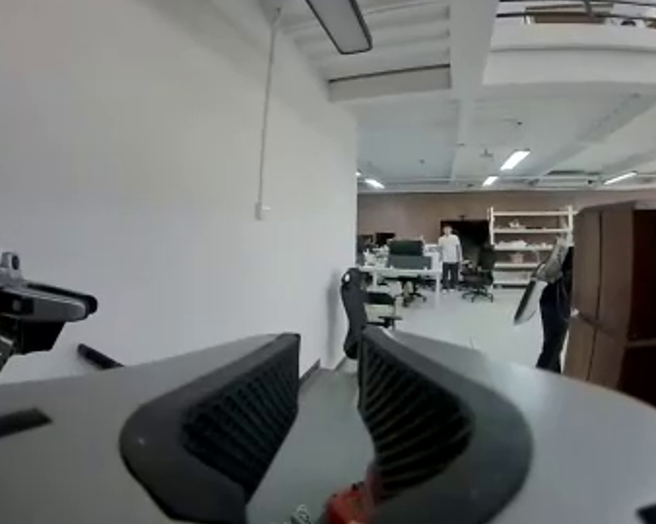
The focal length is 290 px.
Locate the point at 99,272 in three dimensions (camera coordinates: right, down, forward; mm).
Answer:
(-755, 71, 859)

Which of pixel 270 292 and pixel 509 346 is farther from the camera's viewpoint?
pixel 509 346

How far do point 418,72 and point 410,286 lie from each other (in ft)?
12.20

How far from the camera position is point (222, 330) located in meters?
1.49

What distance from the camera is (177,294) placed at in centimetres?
120.5

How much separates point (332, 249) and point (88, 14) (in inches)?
96.58

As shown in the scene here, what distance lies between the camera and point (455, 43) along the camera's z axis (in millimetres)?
1487

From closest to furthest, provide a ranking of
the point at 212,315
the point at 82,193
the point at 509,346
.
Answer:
1. the point at 82,193
2. the point at 212,315
3. the point at 509,346

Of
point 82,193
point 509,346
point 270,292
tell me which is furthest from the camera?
point 509,346

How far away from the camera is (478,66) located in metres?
1.63

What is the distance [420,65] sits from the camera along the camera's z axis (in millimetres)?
2034

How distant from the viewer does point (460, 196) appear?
5431mm

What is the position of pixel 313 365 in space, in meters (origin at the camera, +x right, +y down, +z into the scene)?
(-0.124, 0.890, 2.537)

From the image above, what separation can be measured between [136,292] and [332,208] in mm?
1977

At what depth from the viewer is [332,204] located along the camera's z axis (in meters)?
2.72

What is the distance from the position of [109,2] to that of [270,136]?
45.61 inches

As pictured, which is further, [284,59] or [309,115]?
[309,115]

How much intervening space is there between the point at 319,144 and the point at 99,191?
1852 millimetres

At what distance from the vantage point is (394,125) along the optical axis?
11.216 feet

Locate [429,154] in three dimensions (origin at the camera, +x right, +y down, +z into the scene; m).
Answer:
(1.723, -1.752, 4.503)

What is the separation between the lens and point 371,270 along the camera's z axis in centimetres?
493.8

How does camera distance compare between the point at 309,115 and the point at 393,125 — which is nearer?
the point at 309,115

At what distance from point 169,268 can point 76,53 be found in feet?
2.83
